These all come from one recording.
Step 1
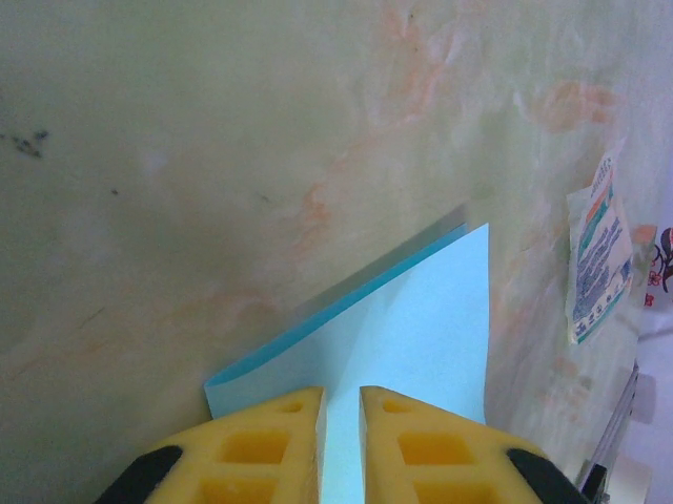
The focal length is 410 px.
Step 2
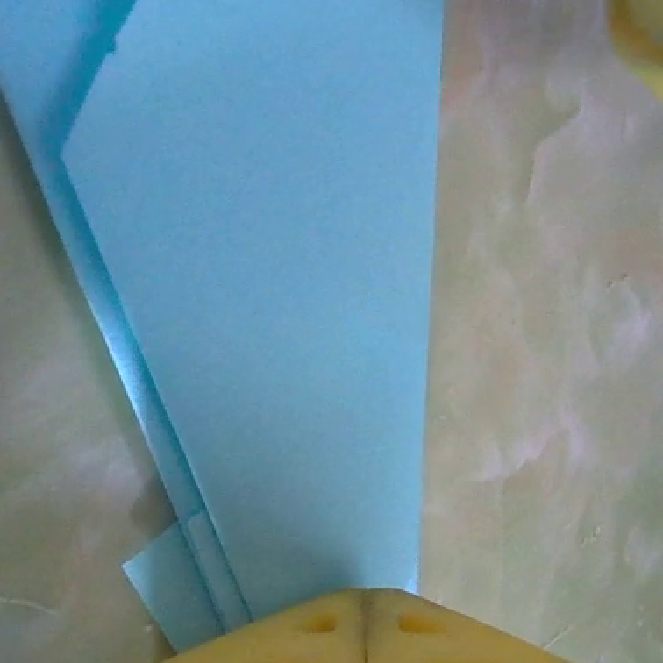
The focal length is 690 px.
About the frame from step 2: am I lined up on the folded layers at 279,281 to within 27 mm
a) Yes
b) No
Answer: b
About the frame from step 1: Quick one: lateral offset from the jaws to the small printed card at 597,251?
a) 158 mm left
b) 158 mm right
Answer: b
